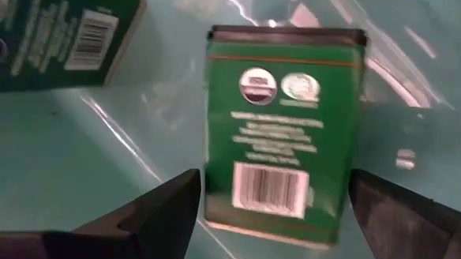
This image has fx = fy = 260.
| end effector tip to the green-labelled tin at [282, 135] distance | 29 millimeters. |
